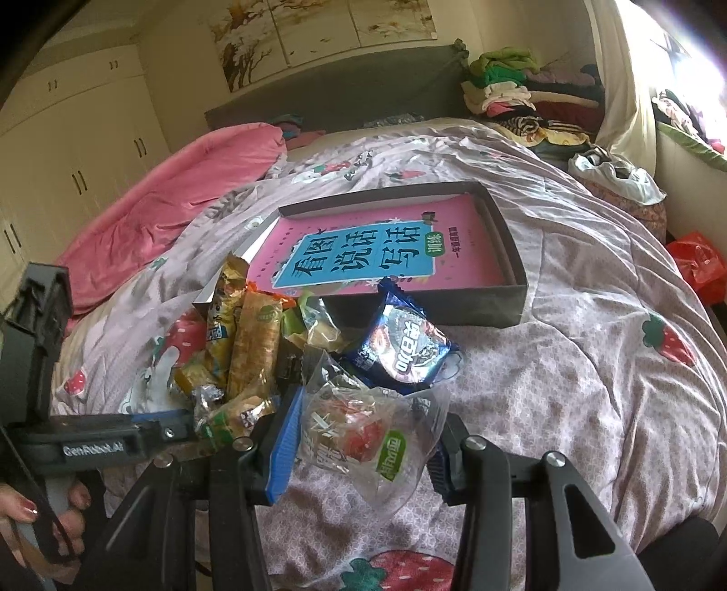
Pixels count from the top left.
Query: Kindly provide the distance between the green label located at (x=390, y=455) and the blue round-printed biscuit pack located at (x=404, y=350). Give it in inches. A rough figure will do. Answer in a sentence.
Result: The distance from the green label located at (x=390, y=455) to the blue round-printed biscuit pack located at (x=404, y=350) is 3 inches.
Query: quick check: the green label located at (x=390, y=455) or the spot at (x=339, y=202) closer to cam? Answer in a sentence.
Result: Out of the green label located at (x=390, y=455) and the spot at (x=339, y=202), closest to the camera is the green label located at (x=390, y=455).
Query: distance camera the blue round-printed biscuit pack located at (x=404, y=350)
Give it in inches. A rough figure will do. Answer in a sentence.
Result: The depth at the blue round-printed biscuit pack located at (x=404, y=350) is 6 inches.
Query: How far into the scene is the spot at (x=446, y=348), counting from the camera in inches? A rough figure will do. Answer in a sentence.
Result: The spot at (x=446, y=348) appears at a camera distance of 7 inches.
